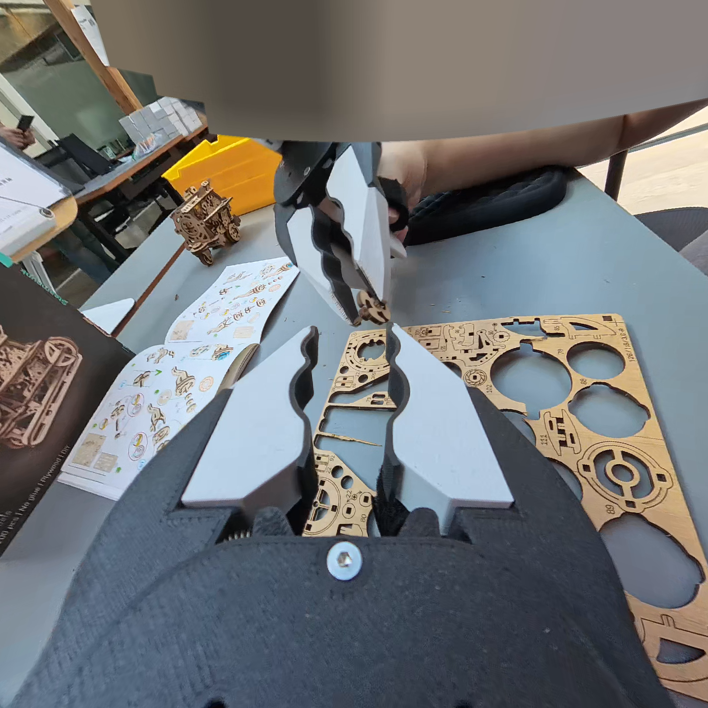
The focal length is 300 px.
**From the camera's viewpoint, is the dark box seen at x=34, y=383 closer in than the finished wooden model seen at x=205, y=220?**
yes

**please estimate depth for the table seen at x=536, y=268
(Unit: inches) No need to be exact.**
9

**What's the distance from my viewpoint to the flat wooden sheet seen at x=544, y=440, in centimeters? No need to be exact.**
15

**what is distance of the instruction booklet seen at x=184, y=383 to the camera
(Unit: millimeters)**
264

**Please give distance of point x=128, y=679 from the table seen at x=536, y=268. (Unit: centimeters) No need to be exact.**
29

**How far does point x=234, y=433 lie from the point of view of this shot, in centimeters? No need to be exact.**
8

